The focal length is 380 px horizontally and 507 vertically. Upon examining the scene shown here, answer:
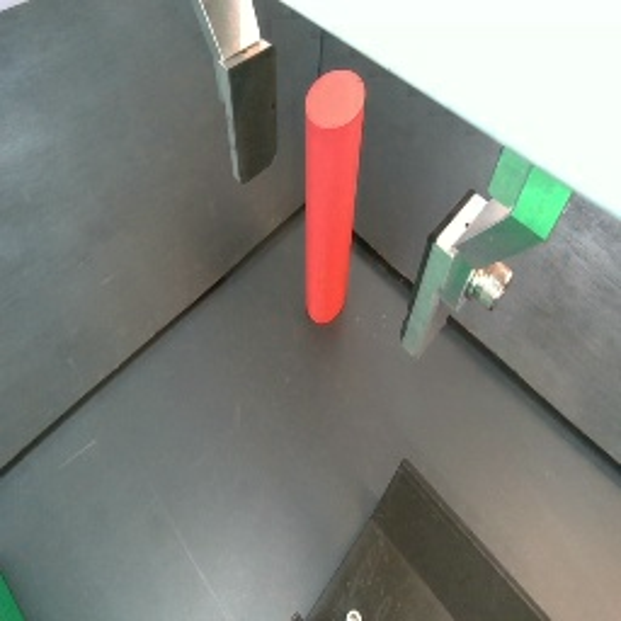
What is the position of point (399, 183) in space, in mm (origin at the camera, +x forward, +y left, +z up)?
(362, -91, 93)

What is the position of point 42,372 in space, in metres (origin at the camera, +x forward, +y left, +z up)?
(0.291, 0.201, -0.034)

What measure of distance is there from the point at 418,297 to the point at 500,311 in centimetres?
22.3

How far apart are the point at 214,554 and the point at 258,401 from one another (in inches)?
3.58

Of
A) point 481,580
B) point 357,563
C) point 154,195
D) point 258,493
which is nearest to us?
point 481,580

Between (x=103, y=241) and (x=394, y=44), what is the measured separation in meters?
0.296

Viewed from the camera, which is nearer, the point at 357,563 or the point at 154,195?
the point at 357,563

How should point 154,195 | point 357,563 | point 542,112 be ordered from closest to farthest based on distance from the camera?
point 542,112, point 357,563, point 154,195

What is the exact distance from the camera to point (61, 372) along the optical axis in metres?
0.297

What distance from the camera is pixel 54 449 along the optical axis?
294mm

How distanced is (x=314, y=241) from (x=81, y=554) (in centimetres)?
23.4

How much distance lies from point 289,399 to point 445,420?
12.5 cm

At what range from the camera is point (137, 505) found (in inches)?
10.81

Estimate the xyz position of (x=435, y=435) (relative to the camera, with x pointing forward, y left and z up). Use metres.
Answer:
(0.298, -0.104, -0.072)

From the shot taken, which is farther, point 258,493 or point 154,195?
point 154,195

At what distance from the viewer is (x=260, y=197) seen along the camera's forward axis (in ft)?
1.242

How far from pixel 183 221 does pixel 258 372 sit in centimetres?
12.2

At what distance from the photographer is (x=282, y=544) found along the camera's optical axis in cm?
26.3

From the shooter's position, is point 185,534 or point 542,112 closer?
point 542,112

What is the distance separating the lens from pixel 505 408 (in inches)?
12.09

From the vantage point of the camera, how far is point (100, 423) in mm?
304

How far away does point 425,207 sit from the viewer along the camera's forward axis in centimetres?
34.8

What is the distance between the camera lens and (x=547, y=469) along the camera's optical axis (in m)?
0.284
